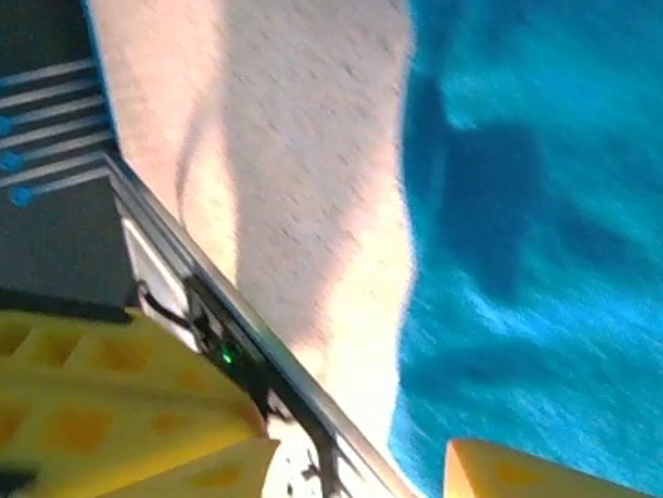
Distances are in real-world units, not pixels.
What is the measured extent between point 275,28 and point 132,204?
15.64 inches

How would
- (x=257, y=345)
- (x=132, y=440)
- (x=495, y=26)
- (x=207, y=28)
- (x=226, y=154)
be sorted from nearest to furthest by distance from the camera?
1. (x=132, y=440)
2. (x=495, y=26)
3. (x=207, y=28)
4. (x=226, y=154)
5. (x=257, y=345)

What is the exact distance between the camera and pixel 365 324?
31.7 cm

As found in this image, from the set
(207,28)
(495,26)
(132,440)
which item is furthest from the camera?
(207,28)

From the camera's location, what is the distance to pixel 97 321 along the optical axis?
0.144 meters

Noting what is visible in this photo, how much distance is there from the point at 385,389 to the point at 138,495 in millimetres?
253

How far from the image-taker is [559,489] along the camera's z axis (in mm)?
74

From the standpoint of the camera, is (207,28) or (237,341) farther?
(237,341)

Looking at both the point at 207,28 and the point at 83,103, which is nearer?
the point at 207,28

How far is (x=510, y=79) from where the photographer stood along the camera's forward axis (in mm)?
141

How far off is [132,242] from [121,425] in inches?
24.80

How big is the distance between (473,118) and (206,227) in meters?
0.354

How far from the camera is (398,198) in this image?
258mm

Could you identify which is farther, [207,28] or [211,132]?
[211,132]

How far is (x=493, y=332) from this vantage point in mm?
154

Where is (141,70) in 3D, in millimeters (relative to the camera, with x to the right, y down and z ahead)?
(-133, -125, 500)

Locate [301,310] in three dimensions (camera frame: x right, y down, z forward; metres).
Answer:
(-0.016, 0.032, 0.381)

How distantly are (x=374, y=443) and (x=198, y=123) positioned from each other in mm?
211

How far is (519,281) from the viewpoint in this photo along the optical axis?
0.145 meters

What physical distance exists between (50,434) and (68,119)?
603 millimetres

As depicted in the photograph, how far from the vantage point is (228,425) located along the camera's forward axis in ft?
0.409

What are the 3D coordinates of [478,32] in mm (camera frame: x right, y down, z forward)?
(31, -45, 146)

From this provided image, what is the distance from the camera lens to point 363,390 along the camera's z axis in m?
0.345
